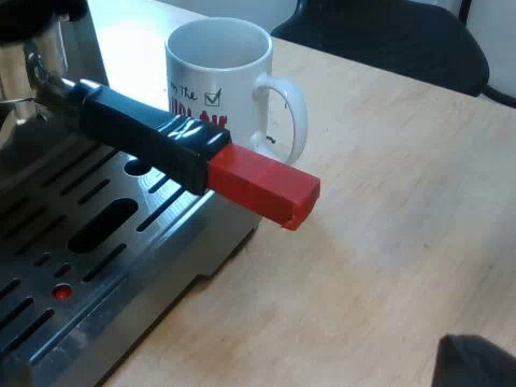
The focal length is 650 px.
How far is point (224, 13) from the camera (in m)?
1.515
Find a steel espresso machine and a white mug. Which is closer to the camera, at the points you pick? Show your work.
Steel espresso machine: at (42, 210), depth ≈ 41.1 cm
White mug: at (219, 58), depth ≈ 53.1 cm
Compare the depths: 41.1 < 53.1
Closer to the camera: steel espresso machine
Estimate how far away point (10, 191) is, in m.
0.422
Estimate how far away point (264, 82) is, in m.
0.476
